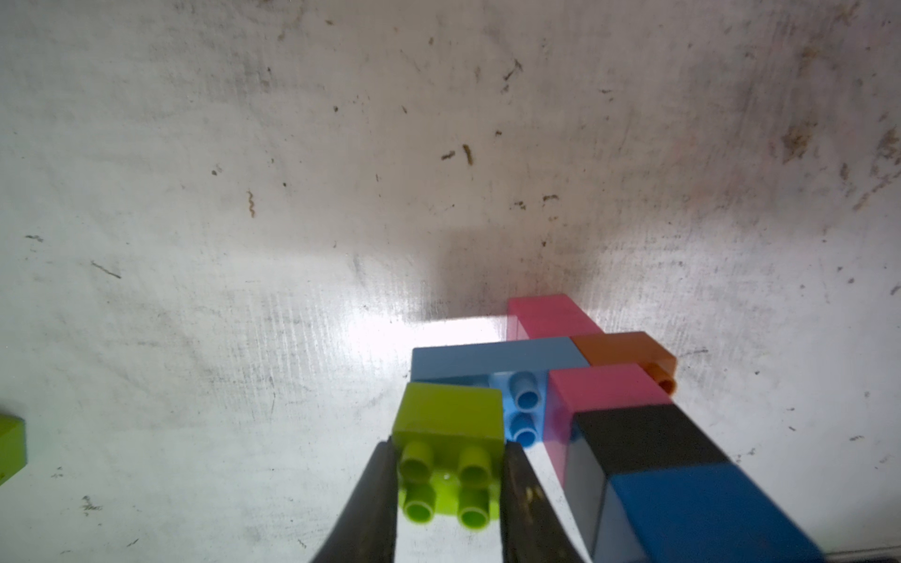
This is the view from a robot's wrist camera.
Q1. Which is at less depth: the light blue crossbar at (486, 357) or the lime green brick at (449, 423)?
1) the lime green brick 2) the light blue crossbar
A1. 1)

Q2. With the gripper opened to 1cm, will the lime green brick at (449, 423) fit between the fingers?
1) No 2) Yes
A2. 1)

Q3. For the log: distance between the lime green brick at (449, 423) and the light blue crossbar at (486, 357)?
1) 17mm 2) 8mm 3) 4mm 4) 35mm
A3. 4)

